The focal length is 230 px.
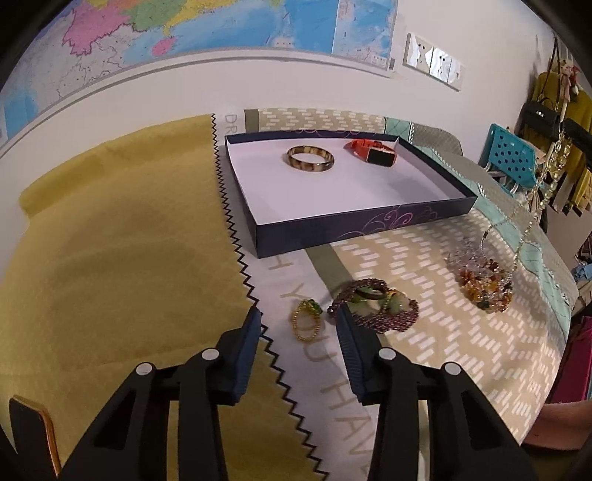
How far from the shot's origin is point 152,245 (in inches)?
6.43

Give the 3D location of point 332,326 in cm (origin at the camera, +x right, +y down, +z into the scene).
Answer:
(2.2, 4.4, 13.6)

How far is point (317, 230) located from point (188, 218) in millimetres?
117

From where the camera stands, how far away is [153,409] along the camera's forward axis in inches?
1.96

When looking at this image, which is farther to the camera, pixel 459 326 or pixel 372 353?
pixel 459 326

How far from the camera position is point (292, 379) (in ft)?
0.367

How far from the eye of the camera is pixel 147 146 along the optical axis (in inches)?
10.33

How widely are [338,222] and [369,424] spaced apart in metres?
0.139

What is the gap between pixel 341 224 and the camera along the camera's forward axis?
0.171 metres

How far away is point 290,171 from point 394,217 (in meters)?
0.130

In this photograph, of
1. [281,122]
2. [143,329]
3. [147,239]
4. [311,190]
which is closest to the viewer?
[143,329]

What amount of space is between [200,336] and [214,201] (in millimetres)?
136

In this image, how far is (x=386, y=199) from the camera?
9.34 inches

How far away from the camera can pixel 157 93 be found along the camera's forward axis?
0.756ft

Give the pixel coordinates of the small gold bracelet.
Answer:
[306, 323]

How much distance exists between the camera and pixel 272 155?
0.273 m

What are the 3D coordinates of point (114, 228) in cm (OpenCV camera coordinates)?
(-18.3, -2.8, 17.3)

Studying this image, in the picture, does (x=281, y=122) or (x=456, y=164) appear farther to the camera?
(x=456, y=164)
